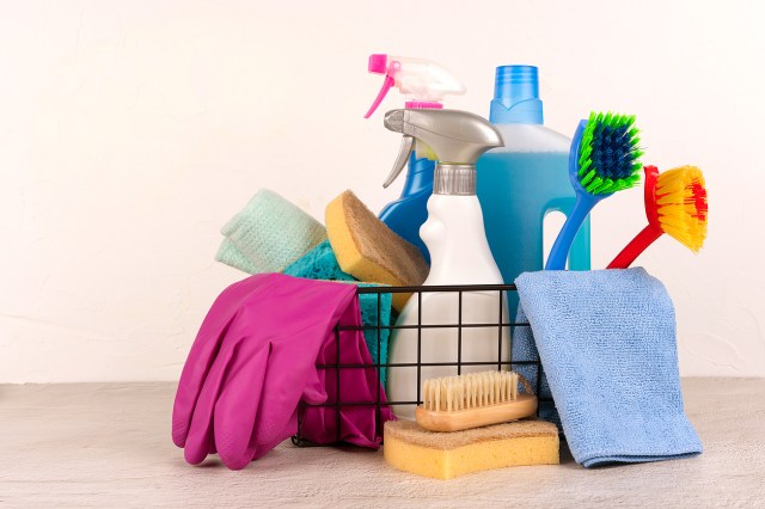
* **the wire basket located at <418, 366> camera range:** 1.42 m
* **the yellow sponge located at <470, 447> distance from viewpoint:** 1.34 m
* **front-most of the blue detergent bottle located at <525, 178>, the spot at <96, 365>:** the blue detergent bottle located at <525, 178>
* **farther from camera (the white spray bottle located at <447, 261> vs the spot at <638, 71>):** the spot at <638, 71>
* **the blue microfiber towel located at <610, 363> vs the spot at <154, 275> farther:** the spot at <154, 275>
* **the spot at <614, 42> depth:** 1.87 m
